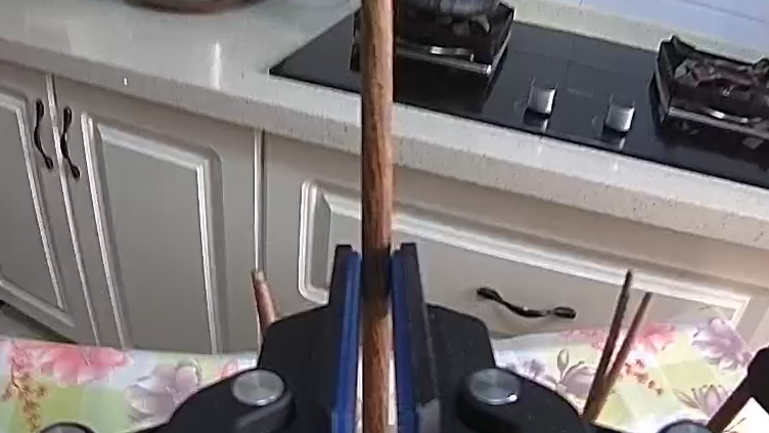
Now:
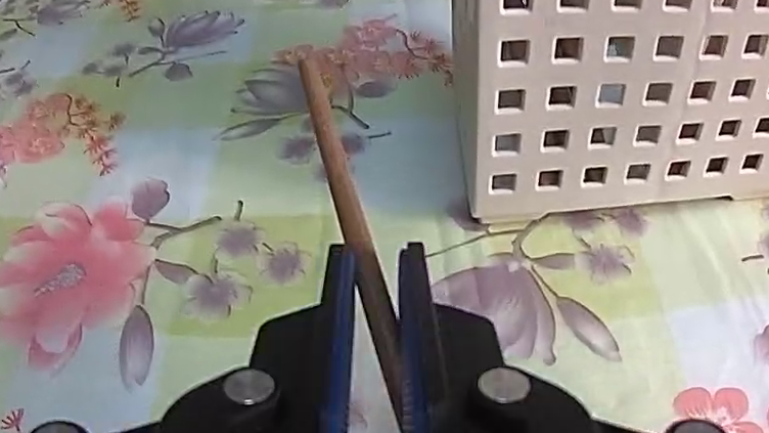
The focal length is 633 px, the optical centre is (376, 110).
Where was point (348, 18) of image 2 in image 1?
out of view
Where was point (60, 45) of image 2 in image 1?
out of view
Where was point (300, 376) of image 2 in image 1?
on the gripper
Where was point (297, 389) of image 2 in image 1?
on the gripper
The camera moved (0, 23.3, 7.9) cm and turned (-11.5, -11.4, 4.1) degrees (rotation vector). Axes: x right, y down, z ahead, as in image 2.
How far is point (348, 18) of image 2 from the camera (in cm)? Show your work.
Same point in image 1: out of view, so can't triangulate
Depth by eye ≈ 36.8 cm
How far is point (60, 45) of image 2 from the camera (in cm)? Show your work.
Same point in image 1: out of view, so can't triangulate
Depth by eye ≈ 37.3 cm
